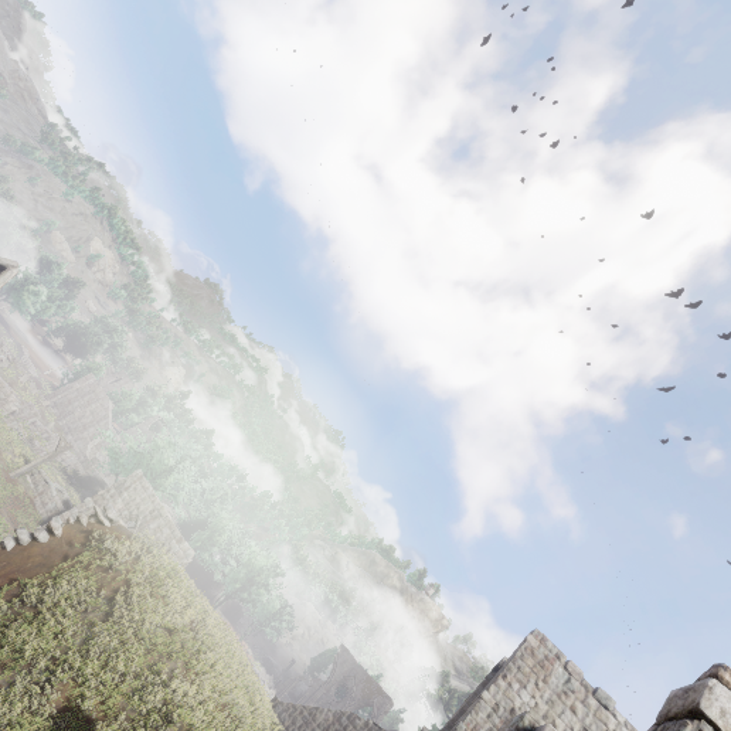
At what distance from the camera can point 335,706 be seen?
5231cm

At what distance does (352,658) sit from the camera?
186ft

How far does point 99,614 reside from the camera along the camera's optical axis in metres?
7.71

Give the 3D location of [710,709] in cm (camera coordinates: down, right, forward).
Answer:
(224, 223, 299)

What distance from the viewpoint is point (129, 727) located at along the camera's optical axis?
638 centimetres

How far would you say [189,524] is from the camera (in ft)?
171

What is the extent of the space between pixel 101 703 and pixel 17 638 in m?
1.68

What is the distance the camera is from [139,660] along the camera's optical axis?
7.28m

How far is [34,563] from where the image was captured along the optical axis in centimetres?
831

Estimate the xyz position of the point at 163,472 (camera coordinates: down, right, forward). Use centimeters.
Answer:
(955, -1788, 3893)

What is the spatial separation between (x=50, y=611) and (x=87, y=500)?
2105 cm

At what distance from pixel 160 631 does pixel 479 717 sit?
12.7 meters

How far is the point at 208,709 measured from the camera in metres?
7.24

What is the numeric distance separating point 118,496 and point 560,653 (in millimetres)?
23435

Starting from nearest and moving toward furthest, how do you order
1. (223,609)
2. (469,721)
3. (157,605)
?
(157,605) → (469,721) → (223,609)

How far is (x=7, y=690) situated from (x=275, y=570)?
5125 centimetres

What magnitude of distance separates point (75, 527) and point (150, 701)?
13.1 feet

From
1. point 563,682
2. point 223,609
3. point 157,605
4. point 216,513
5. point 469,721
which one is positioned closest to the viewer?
point 157,605

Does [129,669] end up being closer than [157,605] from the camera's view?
Yes

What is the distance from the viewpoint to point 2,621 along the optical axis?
23.2 ft

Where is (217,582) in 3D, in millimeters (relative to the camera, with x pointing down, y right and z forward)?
(26708, -18205, 53867)

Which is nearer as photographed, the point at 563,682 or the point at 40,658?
the point at 40,658

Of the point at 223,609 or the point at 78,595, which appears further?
the point at 223,609
